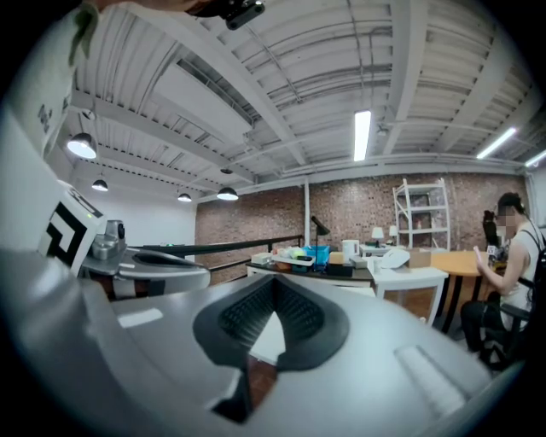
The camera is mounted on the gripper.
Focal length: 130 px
**Question:** what's the real distance pixel <266, 259> to pixel <244, 167>
Use feet.
**Answer:** 10.2 feet.

**Question:** Check: pixel <244, 167> nearer than 20 feet to camera? Yes or no?
**Answer:** Yes.

**Question:** Of pixel <159, 202> and pixel <351, 185>, which sits deeper in the scene?
**Answer:** Pixel <159, 202>.

**Question:** Which of the two, pixel <393, 208> or pixel <266, 259>, is further from the camera?
**Answer:** Pixel <393, 208>.

**Question:** Where along the depth axis is pixel <307, 181>, counting from the camera? Use feet.
**Answer:** 10.6 feet.

**Question:** Range to pixel <379, 188>? Use feet.
**Answer:** 8.0 feet.

